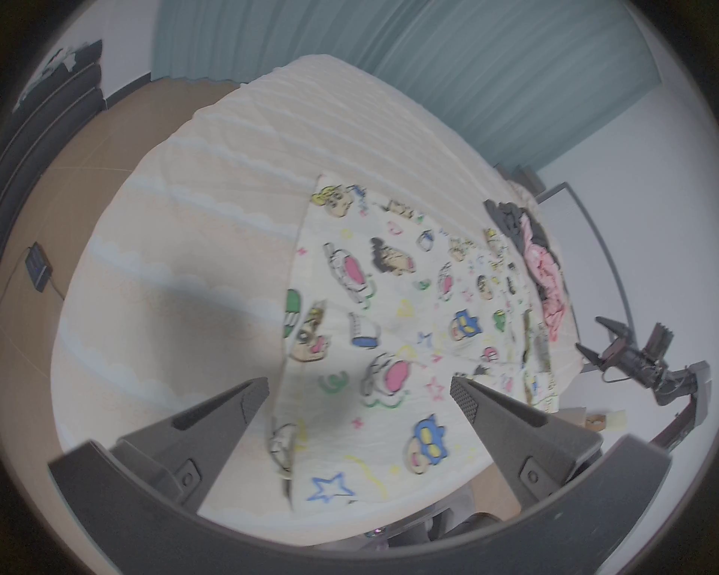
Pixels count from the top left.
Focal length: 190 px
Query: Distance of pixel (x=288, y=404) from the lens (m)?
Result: 0.109 m
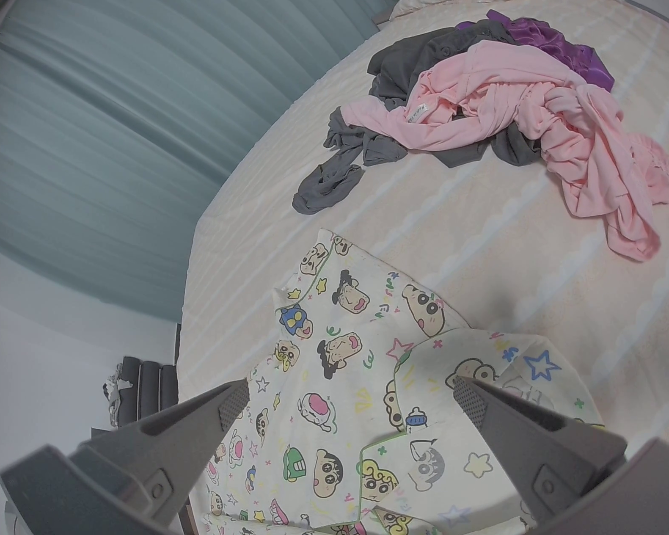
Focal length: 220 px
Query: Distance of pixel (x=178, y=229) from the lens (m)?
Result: 1.412 m
